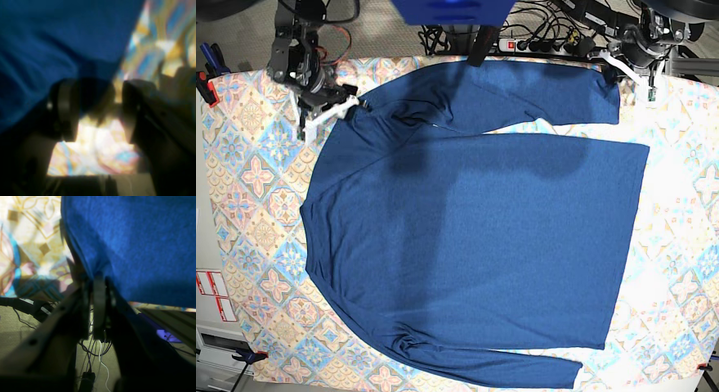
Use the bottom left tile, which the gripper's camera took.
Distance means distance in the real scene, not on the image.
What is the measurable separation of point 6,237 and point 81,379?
3.749ft

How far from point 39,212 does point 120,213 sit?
68mm

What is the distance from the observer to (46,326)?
7.2 cm

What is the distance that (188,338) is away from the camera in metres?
0.32

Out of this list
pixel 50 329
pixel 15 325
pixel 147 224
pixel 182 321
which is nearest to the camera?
pixel 50 329

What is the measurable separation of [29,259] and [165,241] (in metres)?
0.13

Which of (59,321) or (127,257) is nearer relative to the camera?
(59,321)

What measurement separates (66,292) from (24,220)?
66 mm

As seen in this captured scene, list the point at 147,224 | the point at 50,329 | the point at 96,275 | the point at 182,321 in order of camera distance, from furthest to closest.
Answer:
1. the point at 182,321
2. the point at 147,224
3. the point at 96,275
4. the point at 50,329

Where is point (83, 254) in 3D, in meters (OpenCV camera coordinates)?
(-0.012, -0.031, 0.118)

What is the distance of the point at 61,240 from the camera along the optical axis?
4.96 inches

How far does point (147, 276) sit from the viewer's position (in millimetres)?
149

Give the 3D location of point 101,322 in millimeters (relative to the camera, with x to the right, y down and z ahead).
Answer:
(3, 18, 97)

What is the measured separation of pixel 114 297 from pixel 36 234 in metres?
0.08

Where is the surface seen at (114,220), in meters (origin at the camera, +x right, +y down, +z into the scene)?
(0.014, -0.065, 0.131)

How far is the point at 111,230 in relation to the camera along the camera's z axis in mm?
132

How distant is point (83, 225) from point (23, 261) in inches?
2.32

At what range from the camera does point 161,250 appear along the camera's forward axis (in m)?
0.14

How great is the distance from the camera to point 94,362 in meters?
1.08

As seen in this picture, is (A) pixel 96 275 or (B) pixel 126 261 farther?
(B) pixel 126 261

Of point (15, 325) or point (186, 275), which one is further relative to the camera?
point (15, 325)

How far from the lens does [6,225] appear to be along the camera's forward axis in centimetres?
11.7

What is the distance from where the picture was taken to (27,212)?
11.7cm
